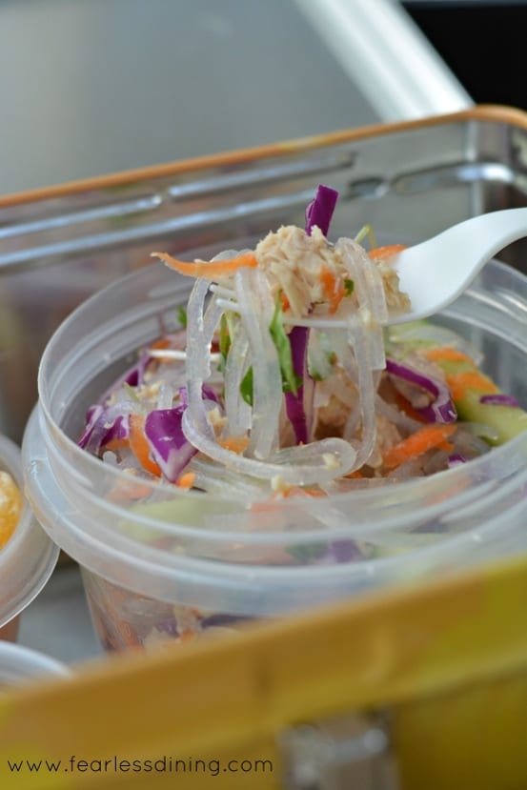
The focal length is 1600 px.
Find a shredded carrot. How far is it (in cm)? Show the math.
Pixel: (208, 266)
Edges: (151, 256), (256, 265)
Size in the image = sqrt((256 - 151)^2 + (265 - 256)^2) = 105 px
Actual size ≈ 2.2 cm
Distance = focal length * actual size / size in the image = 1600 * 2.2 / 105 = 33.5 cm
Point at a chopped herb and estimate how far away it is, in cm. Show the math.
Pixel: (283, 349)
Edges: (276, 293), (293, 394)
Size in the image = sqrt((293 - 276)^2 + (394 - 293)^2) = 102 px
Actual size ≈ 2.0 cm
Distance = focal length * actual size / size in the image = 1600 * 2.0 / 102 = 31.4 cm
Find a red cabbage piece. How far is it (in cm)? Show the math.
Pixel: (302, 333)
Edges: (296, 443), (321, 184)
Size in the image = sqrt((321 - 296)^2 + (443 - 184)^2) = 260 px
Actual size ≈ 5.5 cm
Distance = focal length * actual size / size in the image = 1600 * 5.5 / 260 = 33.8 cm
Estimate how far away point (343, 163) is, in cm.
40.7
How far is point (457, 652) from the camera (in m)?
0.26
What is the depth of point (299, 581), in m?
0.29
